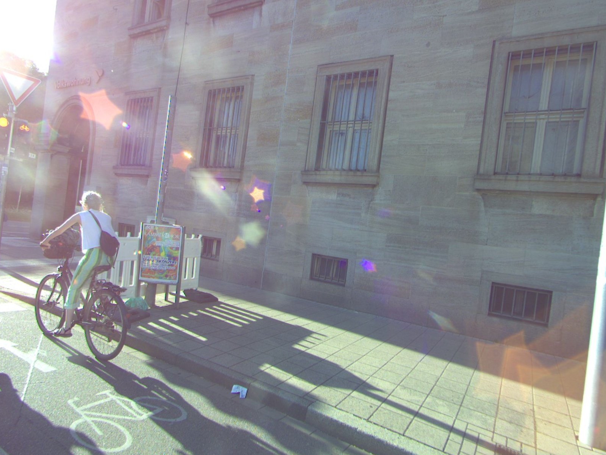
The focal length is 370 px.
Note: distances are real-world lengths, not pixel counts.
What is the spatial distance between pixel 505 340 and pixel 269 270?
4674 millimetres

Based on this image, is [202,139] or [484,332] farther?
[202,139]

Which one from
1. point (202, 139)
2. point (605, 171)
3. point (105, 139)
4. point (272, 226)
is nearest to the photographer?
point (605, 171)

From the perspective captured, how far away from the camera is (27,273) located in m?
7.65

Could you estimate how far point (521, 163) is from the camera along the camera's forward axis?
6055 millimetres

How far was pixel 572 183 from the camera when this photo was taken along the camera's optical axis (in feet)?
18.3

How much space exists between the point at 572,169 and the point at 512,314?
2.38 meters

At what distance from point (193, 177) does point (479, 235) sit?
6.75 metres

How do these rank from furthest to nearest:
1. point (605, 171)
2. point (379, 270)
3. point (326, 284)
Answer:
1. point (326, 284)
2. point (379, 270)
3. point (605, 171)

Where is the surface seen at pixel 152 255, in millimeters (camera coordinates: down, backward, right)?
(420, -5705, -2330)

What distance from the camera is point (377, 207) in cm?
716

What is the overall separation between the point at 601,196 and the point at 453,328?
2.83m

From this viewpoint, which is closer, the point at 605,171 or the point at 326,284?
the point at 605,171

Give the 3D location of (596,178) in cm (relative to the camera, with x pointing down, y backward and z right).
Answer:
(-69, -552, 424)

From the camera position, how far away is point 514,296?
6060 millimetres

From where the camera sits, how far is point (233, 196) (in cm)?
898

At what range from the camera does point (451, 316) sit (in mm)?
6340

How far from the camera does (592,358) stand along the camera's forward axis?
5.37m

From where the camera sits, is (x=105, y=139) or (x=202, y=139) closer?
(x=202, y=139)

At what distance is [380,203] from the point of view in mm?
7129

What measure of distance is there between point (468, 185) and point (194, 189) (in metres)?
6.46

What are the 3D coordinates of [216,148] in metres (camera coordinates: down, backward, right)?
(-1.92, -9.46, -2.20)

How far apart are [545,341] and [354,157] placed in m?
4.52
